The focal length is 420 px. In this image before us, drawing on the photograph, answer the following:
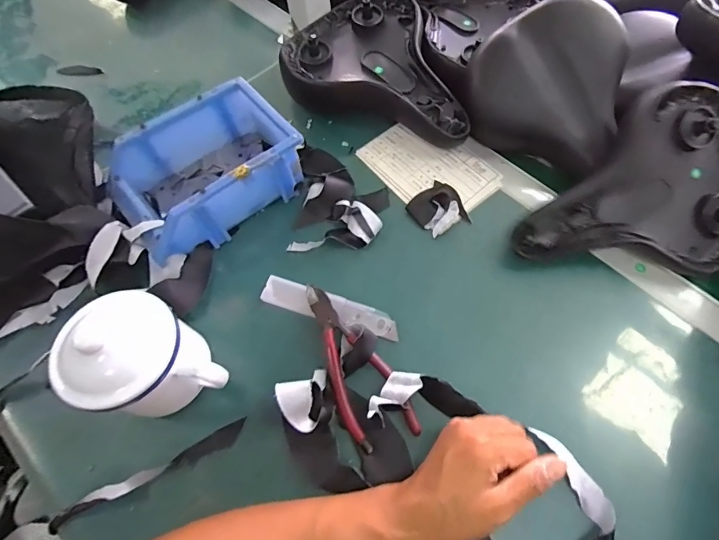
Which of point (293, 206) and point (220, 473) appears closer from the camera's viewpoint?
point (220, 473)

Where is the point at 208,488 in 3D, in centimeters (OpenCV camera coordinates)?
(-12.1, 17.6, 36.7)

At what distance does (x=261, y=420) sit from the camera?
379mm

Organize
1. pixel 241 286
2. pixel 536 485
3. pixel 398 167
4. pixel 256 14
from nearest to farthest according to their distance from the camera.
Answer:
pixel 536 485
pixel 241 286
pixel 398 167
pixel 256 14

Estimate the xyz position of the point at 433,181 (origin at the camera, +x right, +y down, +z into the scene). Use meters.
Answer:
(0.087, -0.103, 0.470)

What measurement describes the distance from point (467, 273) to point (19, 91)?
23.53 inches

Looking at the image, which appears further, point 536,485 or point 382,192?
point 382,192

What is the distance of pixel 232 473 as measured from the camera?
1.214 ft

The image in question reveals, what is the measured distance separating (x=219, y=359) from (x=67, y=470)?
0.738 feet

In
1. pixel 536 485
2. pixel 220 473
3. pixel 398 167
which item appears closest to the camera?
pixel 536 485

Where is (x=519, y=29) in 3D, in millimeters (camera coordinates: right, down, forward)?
(176, -263, 424)

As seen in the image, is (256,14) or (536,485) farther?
(256,14)

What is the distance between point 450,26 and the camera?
1.749 feet

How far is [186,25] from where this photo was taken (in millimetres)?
651

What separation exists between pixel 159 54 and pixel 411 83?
1.263ft

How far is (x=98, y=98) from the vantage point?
1.835 feet

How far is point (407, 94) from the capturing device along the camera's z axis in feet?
1.565

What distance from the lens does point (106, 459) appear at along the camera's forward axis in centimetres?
49.3

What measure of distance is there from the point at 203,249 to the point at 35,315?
0.165 meters

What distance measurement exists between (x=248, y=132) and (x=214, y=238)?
0.479 ft

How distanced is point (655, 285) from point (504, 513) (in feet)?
0.932

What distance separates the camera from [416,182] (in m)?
0.471

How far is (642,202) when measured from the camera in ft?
1.264
